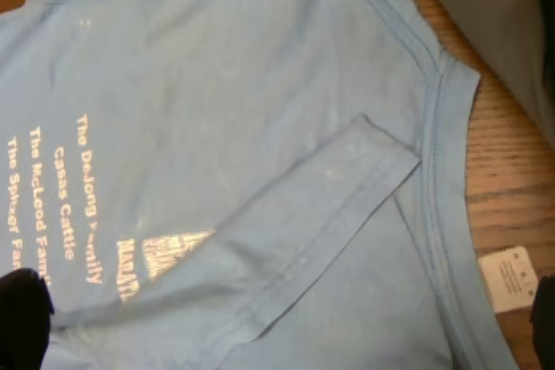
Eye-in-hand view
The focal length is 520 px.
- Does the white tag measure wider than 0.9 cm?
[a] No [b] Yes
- [b]
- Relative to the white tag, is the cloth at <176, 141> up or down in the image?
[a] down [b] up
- [b]
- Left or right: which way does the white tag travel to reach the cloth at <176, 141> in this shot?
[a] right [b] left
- [b]
